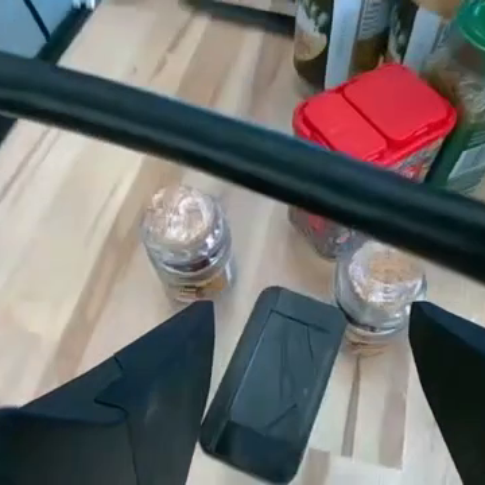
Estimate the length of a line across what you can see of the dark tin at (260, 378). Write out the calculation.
True size ≈ 3.1 cm
Edge pixels: (228, 366), (321, 402)
Apparent size = sqrt((321 - 228)^2 + (402 - 366)^2) = 100 px
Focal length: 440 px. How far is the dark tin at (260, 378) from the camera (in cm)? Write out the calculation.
Distance from the camera = focal length * true size / apparent size = 440 * 3.1 / 100 = 13.6 cm
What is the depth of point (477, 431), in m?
0.077
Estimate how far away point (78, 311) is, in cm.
23.2
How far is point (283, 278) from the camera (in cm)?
24.1
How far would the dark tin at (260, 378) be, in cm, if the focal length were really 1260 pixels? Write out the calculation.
Distance from the camera = focal length * true size / apparent size = 1260 * 3.1 / 100 = 39.1 cm
